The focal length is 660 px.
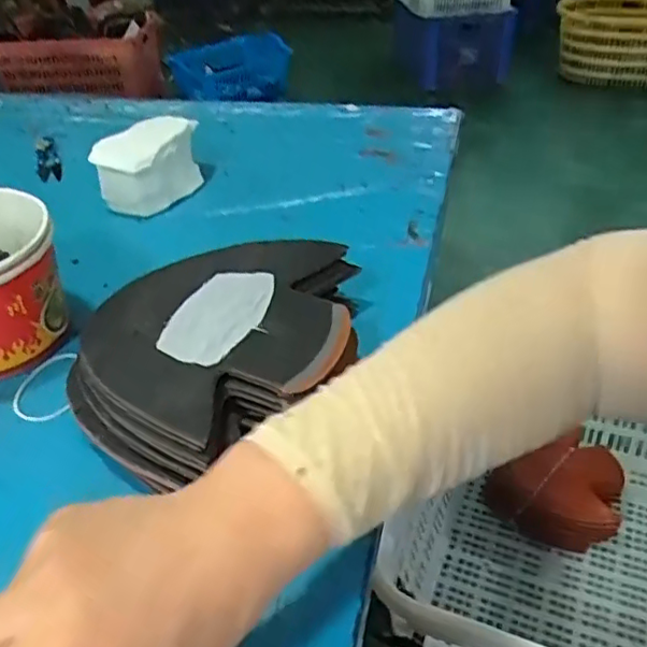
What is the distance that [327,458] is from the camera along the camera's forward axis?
247mm

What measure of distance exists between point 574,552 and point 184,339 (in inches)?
39.27

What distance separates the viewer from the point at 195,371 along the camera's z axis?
37.0 centimetres

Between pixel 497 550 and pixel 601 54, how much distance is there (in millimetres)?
2103

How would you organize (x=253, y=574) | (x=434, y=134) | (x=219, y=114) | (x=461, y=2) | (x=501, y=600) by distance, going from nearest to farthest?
(x=253, y=574) → (x=434, y=134) → (x=219, y=114) → (x=501, y=600) → (x=461, y=2)

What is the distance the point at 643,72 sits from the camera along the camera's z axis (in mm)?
2470

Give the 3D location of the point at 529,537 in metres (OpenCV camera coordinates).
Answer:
(0.363, 0.378, 1.160)

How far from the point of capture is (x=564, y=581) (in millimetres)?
1119

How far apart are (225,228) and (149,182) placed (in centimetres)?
7.8

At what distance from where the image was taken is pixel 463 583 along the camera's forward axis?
43.21 inches

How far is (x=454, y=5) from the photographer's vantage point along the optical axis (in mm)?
2342

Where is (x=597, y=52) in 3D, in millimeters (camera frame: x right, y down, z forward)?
(1050, -1042, 2528)

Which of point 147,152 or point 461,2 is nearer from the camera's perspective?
point 147,152

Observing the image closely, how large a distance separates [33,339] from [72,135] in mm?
422

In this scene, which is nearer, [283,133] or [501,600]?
[283,133]

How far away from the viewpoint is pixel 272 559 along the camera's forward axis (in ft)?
0.747

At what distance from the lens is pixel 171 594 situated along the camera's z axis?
20.7cm

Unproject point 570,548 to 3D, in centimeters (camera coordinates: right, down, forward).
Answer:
(43.1, 39.4, 115.1)

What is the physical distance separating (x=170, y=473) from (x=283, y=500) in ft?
0.418

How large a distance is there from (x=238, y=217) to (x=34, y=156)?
0.968ft

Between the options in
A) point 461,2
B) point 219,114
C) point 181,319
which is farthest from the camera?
point 461,2

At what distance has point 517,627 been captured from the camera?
1059 millimetres
